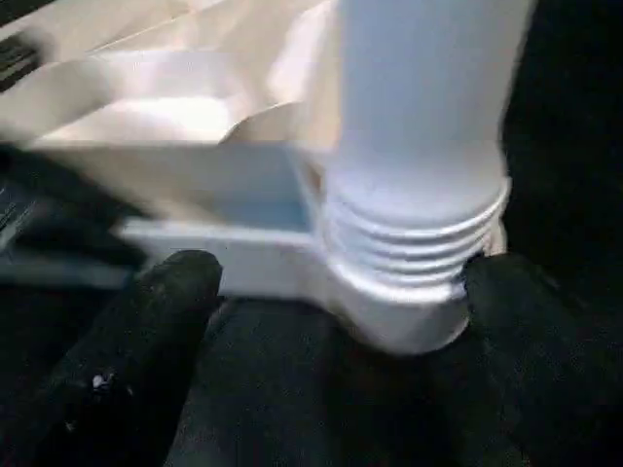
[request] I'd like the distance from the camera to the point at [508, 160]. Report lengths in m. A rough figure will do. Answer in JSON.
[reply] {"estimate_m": 0.18}
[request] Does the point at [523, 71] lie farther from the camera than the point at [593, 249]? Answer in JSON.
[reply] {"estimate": true}
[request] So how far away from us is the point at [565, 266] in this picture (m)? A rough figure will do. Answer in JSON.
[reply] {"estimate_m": 0.13}
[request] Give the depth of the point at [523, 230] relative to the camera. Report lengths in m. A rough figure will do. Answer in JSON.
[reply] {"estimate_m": 0.15}
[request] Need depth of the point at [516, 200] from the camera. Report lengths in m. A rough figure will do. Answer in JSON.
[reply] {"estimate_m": 0.16}
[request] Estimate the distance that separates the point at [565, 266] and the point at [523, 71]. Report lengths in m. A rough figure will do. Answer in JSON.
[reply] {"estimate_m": 0.17}
